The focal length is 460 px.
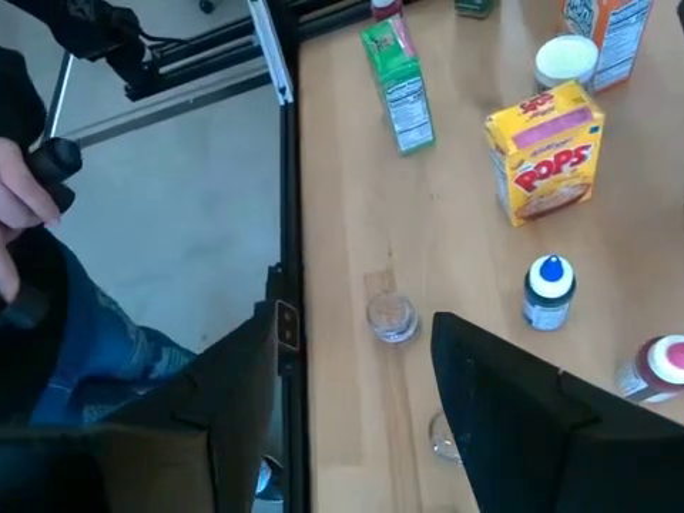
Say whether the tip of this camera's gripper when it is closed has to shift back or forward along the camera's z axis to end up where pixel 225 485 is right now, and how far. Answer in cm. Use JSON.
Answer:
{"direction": "back", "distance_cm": 4.4}

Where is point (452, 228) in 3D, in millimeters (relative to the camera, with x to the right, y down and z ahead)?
(110, -28, 469)

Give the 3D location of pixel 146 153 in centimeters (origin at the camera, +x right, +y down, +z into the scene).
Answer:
(-86.5, -45.6, 198.2)

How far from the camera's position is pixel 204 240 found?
1.674m

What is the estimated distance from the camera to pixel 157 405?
6.2 centimetres

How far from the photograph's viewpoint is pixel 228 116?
1893 mm

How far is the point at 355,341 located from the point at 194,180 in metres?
1.535

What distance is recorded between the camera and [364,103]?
572 mm

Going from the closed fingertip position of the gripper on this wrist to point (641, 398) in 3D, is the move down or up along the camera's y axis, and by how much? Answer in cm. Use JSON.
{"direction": "down", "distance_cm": 8.5}

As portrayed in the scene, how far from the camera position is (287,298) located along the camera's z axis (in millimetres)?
465

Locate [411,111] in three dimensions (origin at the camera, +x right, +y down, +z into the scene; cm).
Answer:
(6.7, -14.3, 45.9)

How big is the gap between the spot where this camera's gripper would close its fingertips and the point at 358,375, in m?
0.344

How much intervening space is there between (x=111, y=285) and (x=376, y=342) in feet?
5.193

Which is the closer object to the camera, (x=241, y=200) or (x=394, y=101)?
(x=394, y=101)

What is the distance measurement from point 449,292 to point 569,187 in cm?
13.8

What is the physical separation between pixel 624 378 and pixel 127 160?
208.2 centimetres

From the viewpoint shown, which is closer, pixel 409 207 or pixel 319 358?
pixel 319 358

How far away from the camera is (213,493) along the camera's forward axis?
0.198 ft

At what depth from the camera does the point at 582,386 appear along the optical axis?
0.233ft

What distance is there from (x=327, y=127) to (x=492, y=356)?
1.731 feet

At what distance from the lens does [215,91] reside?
6.509 feet

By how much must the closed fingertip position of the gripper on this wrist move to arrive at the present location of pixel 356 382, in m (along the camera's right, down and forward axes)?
(0.009, 0.101, 0.329)

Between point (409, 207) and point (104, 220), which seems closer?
point (409, 207)

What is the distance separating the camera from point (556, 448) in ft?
0.205

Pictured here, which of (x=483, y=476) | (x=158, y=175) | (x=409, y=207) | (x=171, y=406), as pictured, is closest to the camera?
(x=171, y=406)

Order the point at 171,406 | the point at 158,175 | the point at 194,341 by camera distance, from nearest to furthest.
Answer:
the point at 171,406 → the point at 194,341 → the point at 158,175

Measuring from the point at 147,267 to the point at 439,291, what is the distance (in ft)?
4.957
